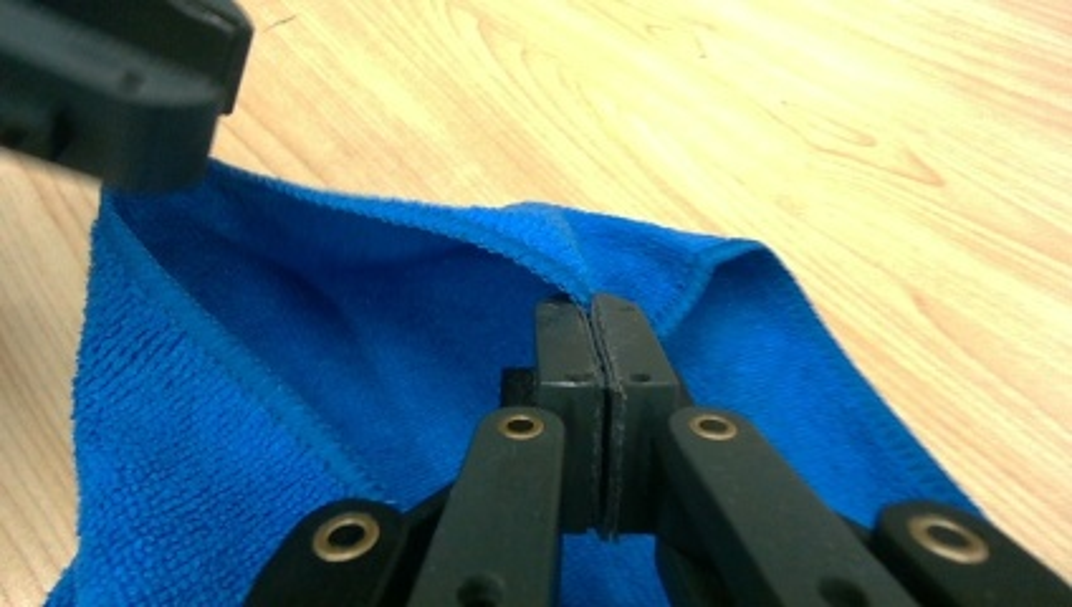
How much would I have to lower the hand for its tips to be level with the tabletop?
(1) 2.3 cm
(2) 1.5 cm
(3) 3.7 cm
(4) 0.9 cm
3
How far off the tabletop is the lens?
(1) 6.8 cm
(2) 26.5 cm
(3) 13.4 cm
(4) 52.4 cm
3
